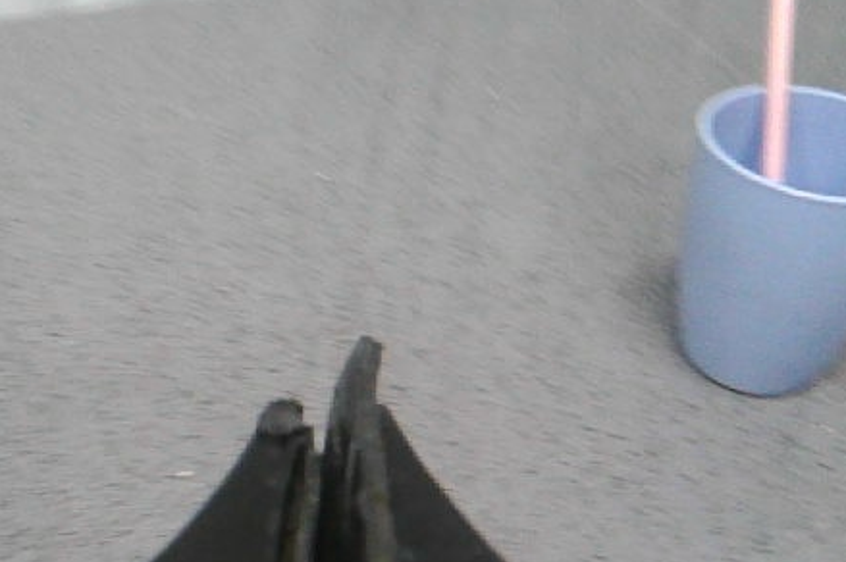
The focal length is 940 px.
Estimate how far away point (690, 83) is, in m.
0.60
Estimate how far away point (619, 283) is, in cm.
44.5
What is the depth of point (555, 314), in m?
0.43
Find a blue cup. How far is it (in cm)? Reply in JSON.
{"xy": [787, 260], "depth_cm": 33.2}
